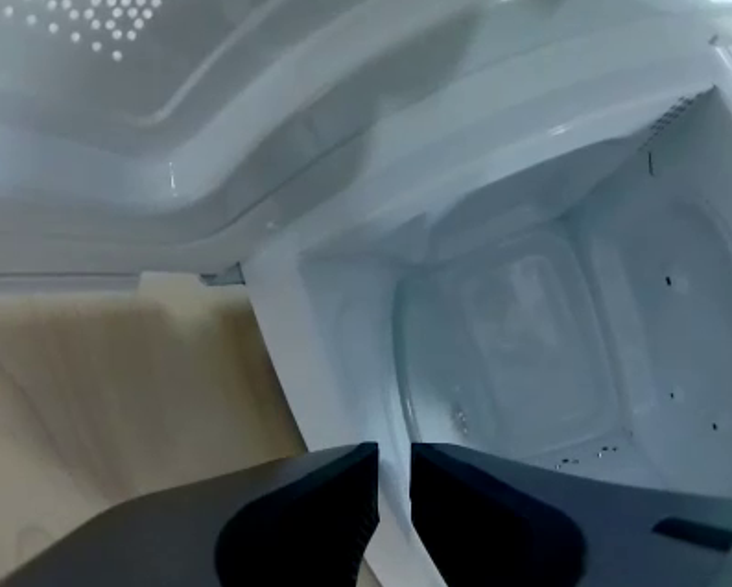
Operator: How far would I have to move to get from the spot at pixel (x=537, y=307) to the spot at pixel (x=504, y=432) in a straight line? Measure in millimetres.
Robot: 140
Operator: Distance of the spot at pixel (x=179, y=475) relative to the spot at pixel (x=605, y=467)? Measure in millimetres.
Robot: 402
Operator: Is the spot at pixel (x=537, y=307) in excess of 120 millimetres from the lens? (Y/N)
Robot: Y
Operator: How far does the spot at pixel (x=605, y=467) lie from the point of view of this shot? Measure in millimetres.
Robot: 223
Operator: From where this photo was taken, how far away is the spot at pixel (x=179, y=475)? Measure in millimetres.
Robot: 73
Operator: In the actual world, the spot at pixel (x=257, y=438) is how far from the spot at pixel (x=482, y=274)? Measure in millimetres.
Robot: 245
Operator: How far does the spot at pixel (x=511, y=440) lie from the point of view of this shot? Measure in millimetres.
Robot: 255
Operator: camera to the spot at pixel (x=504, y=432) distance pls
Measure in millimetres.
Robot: 255
